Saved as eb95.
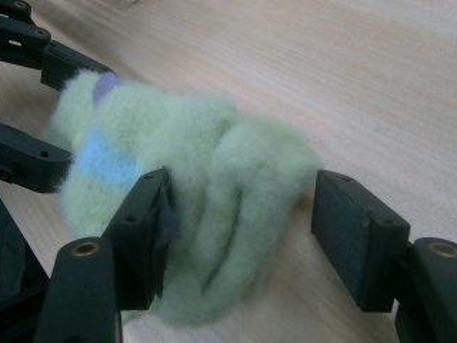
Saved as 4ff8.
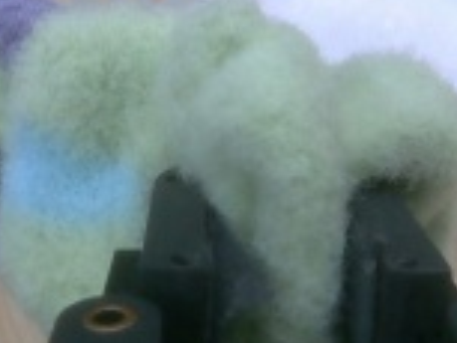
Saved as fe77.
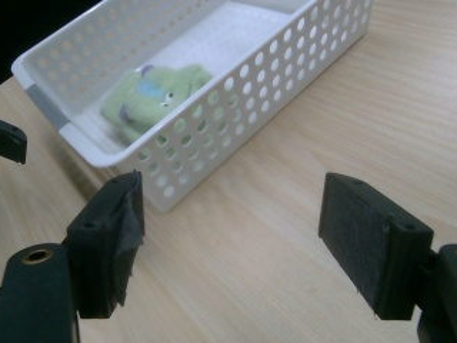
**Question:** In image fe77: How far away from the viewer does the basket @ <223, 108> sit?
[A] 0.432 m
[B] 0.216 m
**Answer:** B

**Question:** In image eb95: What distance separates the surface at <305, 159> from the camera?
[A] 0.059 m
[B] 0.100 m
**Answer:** B

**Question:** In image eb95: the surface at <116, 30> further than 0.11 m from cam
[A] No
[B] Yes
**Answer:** B

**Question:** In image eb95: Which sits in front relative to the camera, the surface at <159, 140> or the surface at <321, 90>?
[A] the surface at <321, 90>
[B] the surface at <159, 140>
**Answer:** B

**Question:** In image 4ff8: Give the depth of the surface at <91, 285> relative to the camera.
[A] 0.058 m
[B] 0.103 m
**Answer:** B

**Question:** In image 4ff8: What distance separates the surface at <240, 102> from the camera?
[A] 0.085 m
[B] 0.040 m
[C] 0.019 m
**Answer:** A

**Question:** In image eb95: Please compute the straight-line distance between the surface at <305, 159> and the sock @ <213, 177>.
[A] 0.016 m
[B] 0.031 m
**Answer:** B

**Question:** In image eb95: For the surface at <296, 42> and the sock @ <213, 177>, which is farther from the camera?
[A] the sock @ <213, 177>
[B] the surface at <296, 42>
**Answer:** B

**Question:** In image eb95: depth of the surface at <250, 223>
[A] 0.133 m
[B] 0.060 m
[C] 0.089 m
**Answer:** C

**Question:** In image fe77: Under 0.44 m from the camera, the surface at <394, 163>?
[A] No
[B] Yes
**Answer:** B

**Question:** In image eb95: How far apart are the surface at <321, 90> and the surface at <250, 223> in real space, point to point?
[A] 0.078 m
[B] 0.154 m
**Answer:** A

